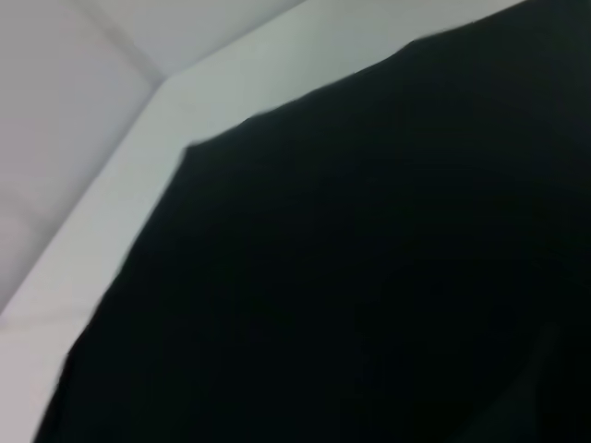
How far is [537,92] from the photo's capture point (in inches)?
16.60

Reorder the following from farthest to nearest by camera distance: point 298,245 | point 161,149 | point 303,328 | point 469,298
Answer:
point 161,149 → point 298,245 → point 303,328 → point 469,298

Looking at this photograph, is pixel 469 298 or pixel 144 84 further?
pixel 144 84

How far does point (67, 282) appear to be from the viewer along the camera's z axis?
71.3cm

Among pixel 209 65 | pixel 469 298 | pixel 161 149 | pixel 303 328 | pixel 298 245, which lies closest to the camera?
pixel 469 298

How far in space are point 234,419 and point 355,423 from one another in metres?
0.097

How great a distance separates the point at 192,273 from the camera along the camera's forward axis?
0.540 meters

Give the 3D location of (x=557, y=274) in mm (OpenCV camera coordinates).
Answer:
(141, 28, 311)

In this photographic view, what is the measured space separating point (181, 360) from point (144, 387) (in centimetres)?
3.8

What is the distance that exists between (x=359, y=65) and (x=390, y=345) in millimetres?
399

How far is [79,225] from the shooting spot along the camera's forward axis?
0.837 metres

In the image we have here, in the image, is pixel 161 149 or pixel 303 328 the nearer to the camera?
pixel 303 328

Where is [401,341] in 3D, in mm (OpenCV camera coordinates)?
(61, 72, 343)

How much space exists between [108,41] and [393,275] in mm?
852

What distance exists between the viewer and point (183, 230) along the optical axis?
61.6 cm

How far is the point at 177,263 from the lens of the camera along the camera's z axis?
0.570 meters

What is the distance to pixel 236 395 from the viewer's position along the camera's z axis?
39.2 centimetres

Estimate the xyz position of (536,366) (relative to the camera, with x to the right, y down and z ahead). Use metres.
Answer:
(0.118, 0.072, 0.283)

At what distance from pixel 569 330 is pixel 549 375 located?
0.026m

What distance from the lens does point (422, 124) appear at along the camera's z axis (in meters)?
0.485

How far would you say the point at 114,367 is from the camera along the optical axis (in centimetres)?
50.5

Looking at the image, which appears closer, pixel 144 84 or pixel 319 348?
pixel 319 348

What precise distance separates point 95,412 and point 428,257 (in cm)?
30.7
